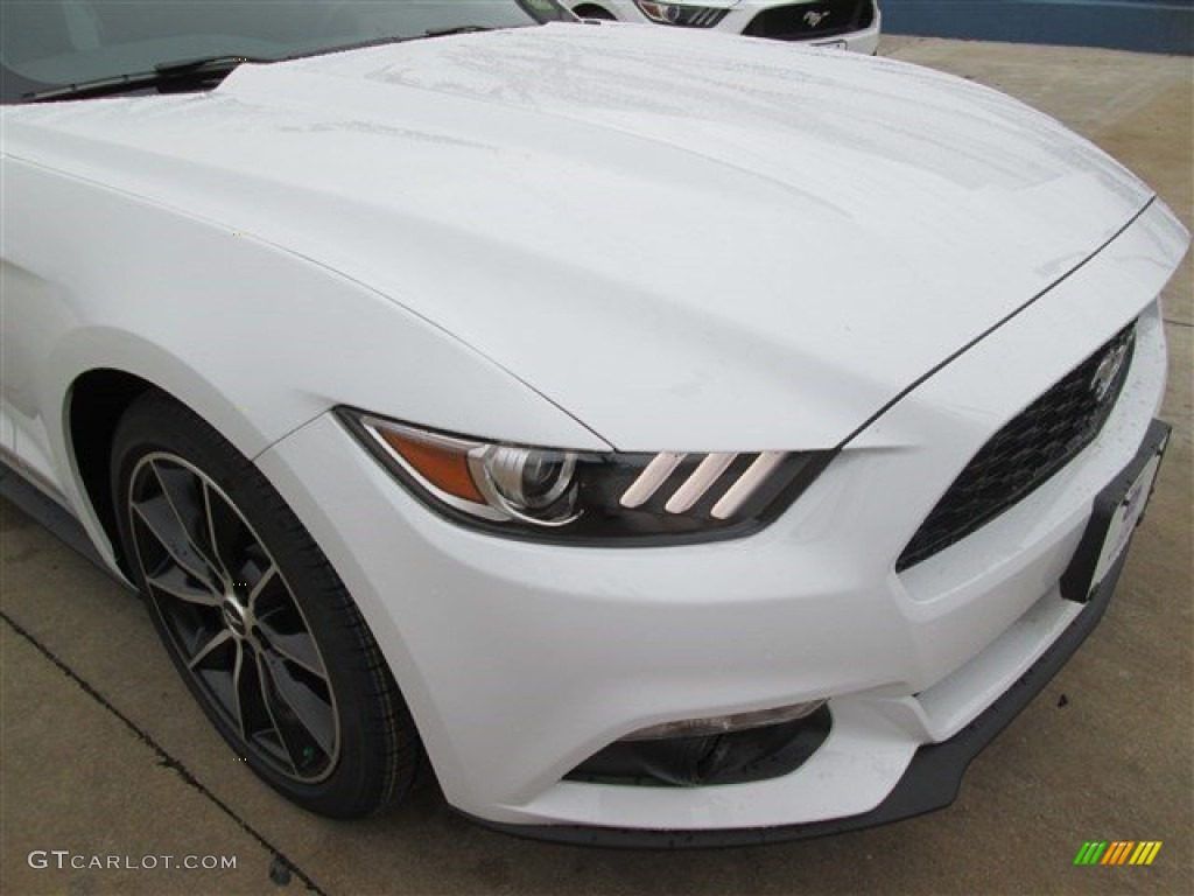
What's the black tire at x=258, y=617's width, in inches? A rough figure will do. ~10 inches
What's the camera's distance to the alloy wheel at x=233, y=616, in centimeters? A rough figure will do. ~209 centimeters
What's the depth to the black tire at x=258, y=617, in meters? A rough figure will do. ~2.02 meters
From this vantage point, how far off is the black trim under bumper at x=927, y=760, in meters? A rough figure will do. ~1.80 meters
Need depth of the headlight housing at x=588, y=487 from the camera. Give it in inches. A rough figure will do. ~66 inches
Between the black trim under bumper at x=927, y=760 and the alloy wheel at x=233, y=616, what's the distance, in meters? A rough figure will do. ~0.96 meters
